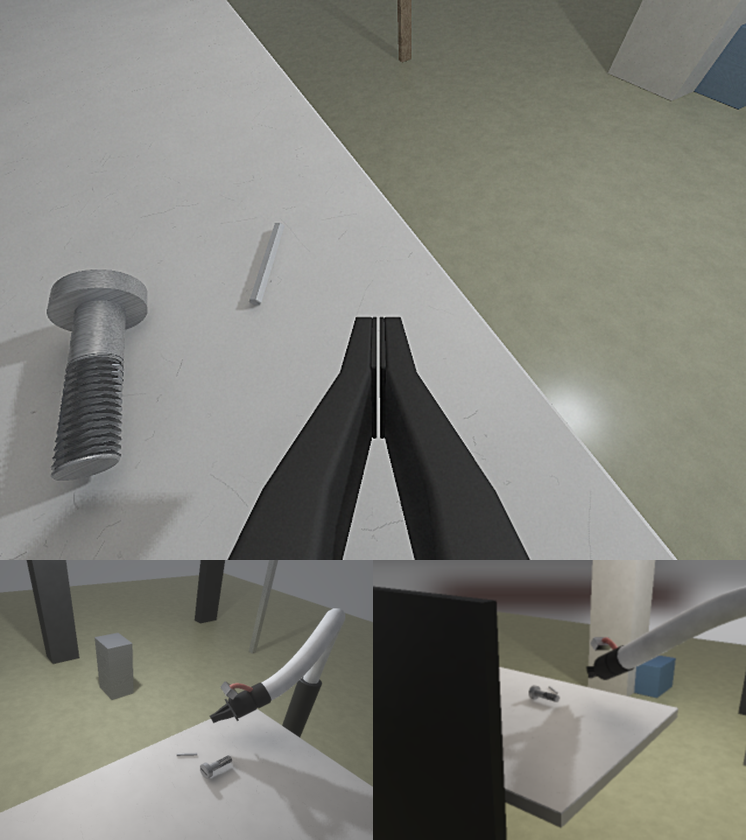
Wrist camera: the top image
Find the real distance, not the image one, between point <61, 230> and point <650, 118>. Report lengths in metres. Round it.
2.02

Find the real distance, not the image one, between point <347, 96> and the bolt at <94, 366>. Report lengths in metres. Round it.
1.98

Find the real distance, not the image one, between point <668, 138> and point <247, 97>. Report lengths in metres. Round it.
1.76

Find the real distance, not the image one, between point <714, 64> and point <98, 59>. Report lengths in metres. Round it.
2.22

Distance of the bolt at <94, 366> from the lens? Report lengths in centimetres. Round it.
13

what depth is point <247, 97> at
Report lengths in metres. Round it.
0.31

